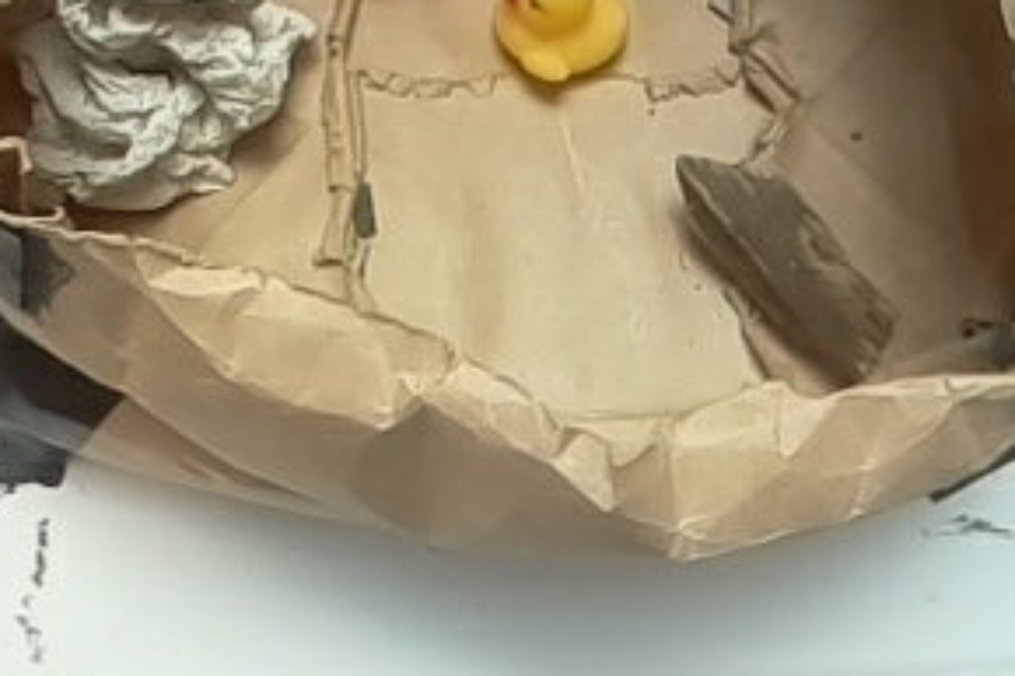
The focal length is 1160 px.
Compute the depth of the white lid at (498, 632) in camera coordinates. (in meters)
0.299 m
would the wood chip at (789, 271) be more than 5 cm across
no
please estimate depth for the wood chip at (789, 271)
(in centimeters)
27.3 cm
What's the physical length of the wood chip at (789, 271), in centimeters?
6.7 cm
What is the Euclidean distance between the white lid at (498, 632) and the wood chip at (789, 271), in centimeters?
11.4 cm
